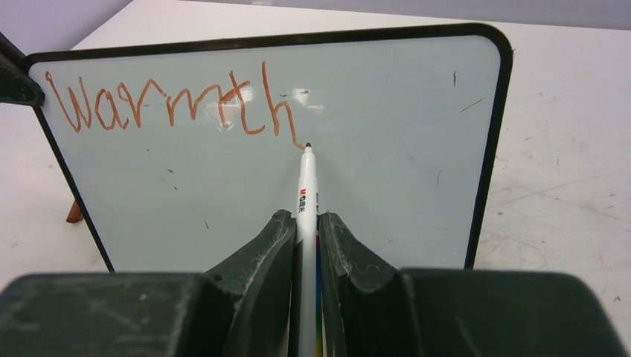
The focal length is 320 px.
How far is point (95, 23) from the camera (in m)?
0.70
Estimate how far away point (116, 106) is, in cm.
21.0
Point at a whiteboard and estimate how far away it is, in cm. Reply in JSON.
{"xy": [178, 163], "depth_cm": 22.5}
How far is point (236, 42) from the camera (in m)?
0.18
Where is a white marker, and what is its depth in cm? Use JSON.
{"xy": [303, 338], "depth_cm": 9.4}
